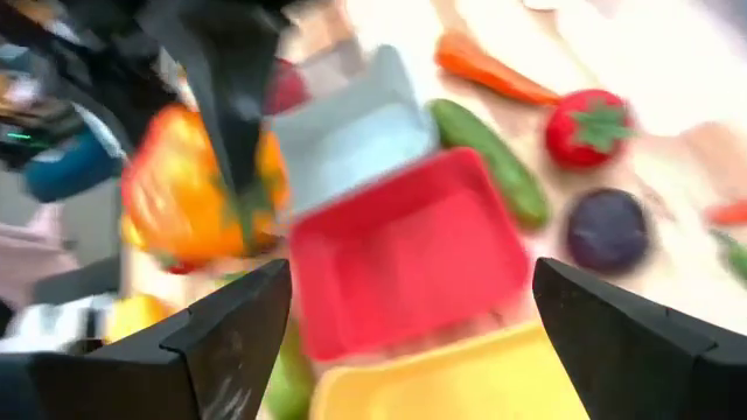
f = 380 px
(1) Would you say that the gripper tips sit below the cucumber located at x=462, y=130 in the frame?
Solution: Yes.
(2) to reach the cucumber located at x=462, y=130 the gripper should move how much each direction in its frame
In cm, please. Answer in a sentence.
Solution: The move is 6.6 cm to the right, 0.4 cm up and 25.4 cm forward.
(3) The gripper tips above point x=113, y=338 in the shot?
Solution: Yes.
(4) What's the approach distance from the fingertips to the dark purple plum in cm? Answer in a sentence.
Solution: That'd be 14.0 cm.
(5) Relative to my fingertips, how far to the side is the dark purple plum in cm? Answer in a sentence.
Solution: It's 14.8 cm to the right.
